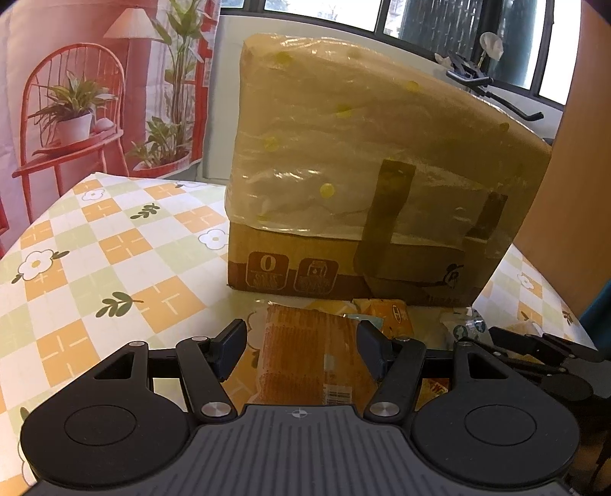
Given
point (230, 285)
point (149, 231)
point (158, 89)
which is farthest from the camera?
point (158, 89)

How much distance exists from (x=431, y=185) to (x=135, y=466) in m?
0.234

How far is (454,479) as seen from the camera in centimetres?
3.5

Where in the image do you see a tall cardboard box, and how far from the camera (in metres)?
(374, 179), 0.197 metres

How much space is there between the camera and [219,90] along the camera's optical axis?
129.7cm

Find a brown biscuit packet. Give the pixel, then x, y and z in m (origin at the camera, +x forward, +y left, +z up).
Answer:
(309, 359), at (0.176, -0.006, -0.065)

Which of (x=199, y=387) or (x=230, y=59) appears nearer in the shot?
(x=199, y=387)

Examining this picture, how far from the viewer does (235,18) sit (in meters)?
1.064

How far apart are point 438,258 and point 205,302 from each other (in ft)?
0.736

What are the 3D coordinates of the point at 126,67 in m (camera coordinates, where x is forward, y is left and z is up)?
(0.678, 0.605, 0.660)

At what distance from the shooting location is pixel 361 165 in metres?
0.190

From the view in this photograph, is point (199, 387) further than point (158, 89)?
No

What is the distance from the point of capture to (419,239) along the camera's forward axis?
23.4 centimetres

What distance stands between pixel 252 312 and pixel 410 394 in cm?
20.2

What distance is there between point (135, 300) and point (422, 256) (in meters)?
0.271

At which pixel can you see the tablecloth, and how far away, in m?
(115, 260), 0.265 m

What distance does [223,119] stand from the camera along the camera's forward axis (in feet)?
4.586

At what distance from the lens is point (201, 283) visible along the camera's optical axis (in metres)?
0.267

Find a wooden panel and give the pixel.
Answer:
(569, 191)

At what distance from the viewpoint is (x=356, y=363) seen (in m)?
0.178

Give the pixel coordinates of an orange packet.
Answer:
(386, 313)

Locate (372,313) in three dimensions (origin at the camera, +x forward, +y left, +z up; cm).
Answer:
(25.0, -6.4, -5.0)
